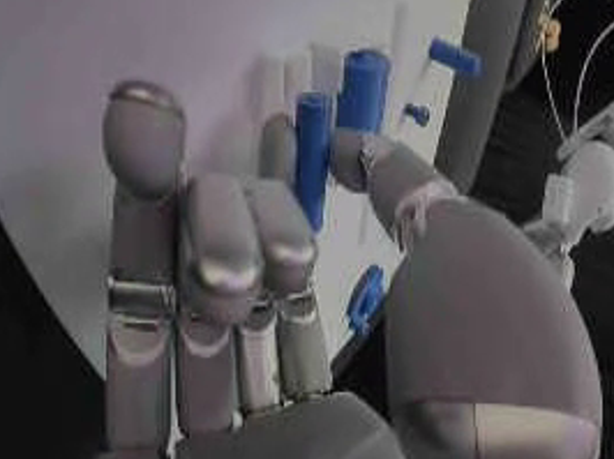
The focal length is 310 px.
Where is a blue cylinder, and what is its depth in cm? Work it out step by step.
Position in the image: (361, 104)
Edges: (342, 86), (386, 94)
Apparent span = √((386 − 342)² + (94 − 86)²) = 45 px
Actual span ≈ 2.3 cm
Depth = focal length × actual span / apparent span = 310 × 2.3 / 45 = 15.8 cm
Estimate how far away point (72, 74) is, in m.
0.07
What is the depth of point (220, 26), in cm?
10.9
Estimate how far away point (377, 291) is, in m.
0.37
